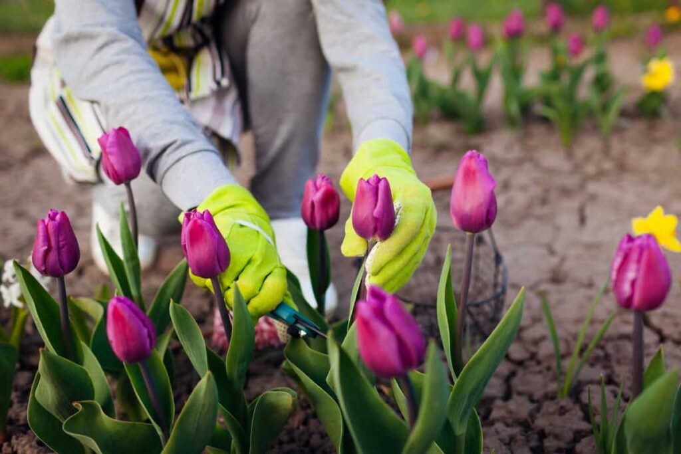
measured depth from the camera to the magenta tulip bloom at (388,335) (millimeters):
754
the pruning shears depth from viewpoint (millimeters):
973
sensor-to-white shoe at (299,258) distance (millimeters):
1374
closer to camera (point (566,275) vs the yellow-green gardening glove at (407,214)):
yellow-green gardening glove at (407,214)
